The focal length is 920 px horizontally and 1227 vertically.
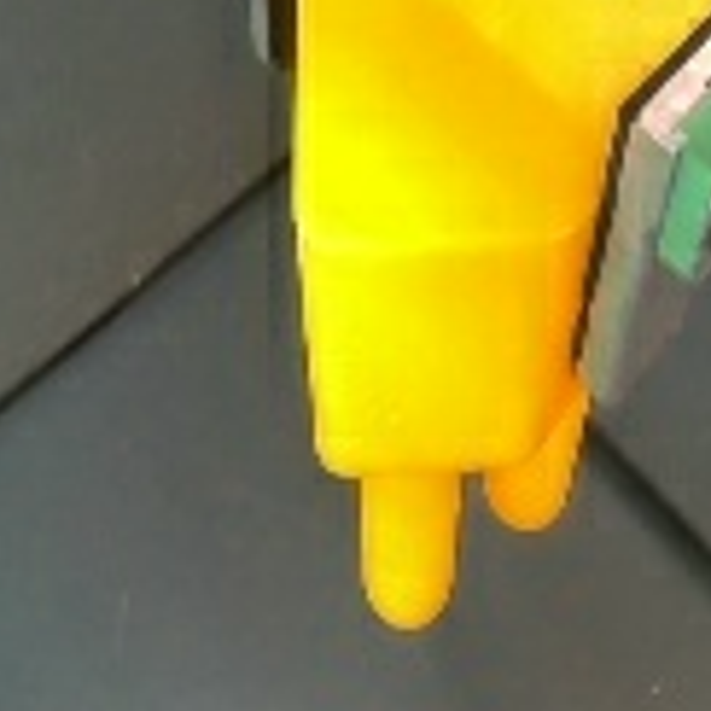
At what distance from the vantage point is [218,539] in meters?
0.36

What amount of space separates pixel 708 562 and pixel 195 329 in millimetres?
226

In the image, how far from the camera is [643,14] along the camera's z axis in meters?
0.14

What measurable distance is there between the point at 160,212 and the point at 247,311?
5.2 centimetres

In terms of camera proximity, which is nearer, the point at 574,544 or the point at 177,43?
the point at 574,544

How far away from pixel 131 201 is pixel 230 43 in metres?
0.07

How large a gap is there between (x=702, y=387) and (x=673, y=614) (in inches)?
2.59

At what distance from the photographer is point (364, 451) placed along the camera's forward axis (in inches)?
5.79

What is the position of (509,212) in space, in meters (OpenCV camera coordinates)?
(0.021, -0.014, 0.121)

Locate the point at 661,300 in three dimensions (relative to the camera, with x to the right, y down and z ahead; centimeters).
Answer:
(4.4, -0.6, 12.9)

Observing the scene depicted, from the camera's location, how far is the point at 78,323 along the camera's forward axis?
1.307ft

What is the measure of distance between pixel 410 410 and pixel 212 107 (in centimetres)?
30.1

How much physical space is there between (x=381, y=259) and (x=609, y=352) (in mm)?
39

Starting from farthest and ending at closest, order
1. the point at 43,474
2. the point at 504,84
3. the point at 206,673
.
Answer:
the point at 43,474 → the point at 206,673 → the point at 504,84

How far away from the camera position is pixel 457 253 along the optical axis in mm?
120

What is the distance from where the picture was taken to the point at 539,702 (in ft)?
1.08

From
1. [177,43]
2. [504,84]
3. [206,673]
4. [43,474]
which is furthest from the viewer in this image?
[177,43]

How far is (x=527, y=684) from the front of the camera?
33.3cm

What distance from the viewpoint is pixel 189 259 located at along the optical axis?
0.42 m

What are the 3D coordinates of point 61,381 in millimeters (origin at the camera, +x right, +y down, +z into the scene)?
(-126, 8, 397)

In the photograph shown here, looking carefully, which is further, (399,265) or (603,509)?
(603,509)

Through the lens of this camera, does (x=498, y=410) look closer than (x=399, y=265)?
No

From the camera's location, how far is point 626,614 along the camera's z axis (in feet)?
1.12
